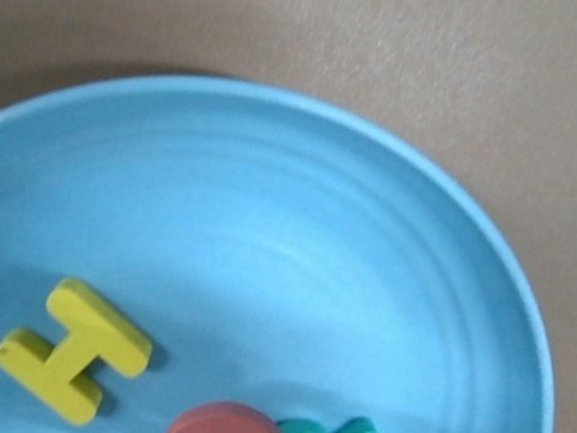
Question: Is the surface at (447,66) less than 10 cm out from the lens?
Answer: No.

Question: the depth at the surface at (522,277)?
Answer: The z-distance from the camera to the surface at (522,277) is 16.0 cm.

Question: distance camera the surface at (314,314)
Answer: The surface at (314,314) appears at a camera distance of 18.0 cm.

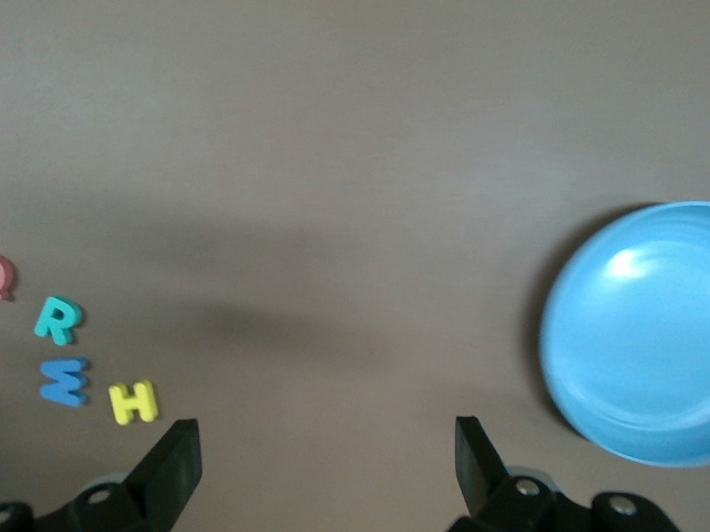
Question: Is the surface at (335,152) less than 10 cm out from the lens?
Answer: No.

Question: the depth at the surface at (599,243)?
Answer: The z-distance from the camera to the surface at (599,243) is 30.8 cm.

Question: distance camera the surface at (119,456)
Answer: The surface at (119,456) appears at a camera distance of 35.1 cm.

